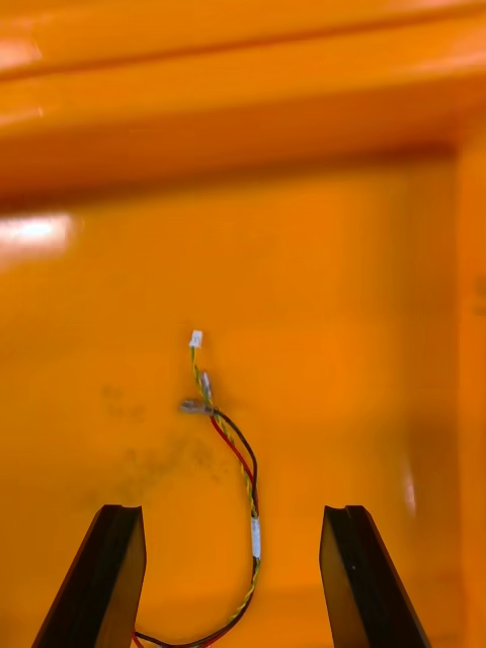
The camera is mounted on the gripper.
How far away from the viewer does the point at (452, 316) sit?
0.193m
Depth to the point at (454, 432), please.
0.205m
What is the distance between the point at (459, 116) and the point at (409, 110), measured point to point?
0.028m
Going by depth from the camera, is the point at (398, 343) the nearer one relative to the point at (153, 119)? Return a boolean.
False
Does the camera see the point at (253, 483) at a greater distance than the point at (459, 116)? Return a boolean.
True
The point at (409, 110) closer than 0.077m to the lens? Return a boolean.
False
